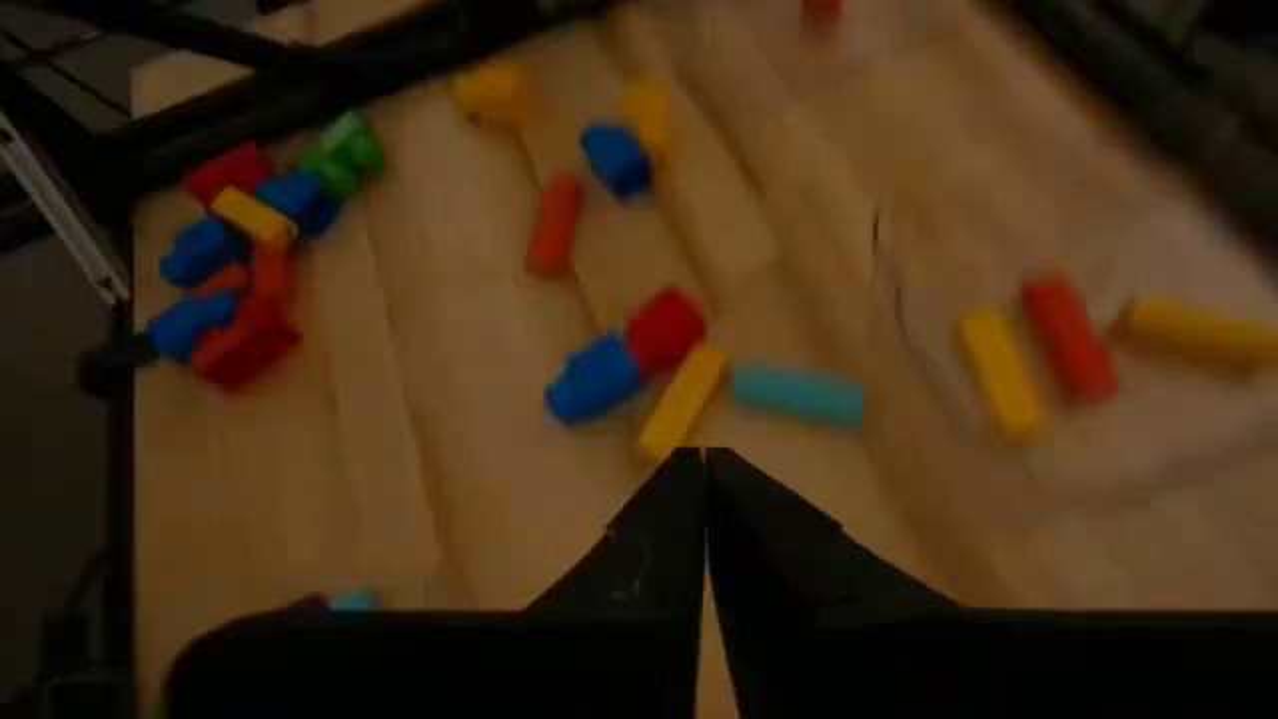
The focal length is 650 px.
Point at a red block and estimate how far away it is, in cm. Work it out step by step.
Location: (1049, 296)
Opposite edges: (1039, 276), (1101, 400)
Size in the image = √((1101 − 1039)² + (400 − 276)²) = 139 px
True size ≈ 8.0 cm
Distance from the camera = focal length × true size / size in the image = 650 × 8.0 / 139 = 37.4 cm
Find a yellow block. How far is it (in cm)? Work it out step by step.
Location: (699, 376)
Opposite edges: (649, 456), (713, 351)
Size in the image = √((713 − 649)² + (456 − 351)²) = 123 px
True size ≈ 7.6 cm
Distance from the camera = focal length × true size / size in the image = 650 × 7.6 / 123 = 40.2 cm
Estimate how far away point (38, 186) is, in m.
0.481
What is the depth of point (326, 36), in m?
0.610
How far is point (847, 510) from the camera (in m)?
0.359
